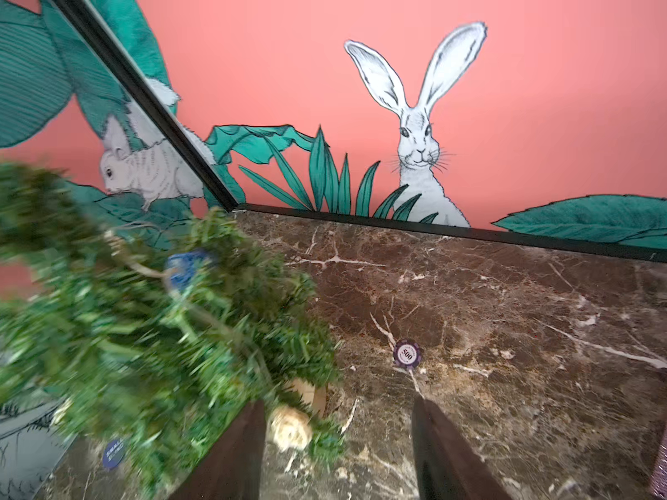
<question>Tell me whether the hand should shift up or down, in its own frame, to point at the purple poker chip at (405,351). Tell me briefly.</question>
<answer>You'd move down.</answer>
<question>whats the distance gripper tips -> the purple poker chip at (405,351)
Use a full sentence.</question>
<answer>The separation between the fingertips and the purple poker chip at (405,351) measures 340 mm.</answer>
